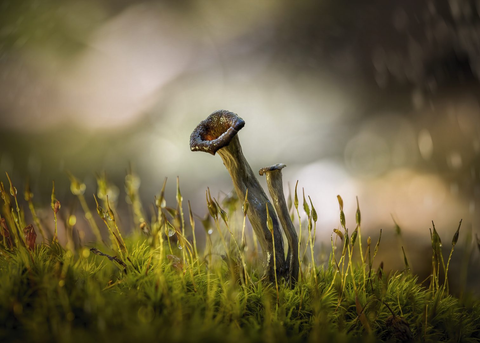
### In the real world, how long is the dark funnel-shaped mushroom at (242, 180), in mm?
~35 millimetres

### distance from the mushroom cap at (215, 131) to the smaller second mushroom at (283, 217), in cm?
~2 centimetres

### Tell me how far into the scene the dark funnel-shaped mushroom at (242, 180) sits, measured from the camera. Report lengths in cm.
~7 centimetres

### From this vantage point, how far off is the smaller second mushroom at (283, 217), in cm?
~7 centimetres

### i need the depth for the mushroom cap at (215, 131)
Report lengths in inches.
~3 inches

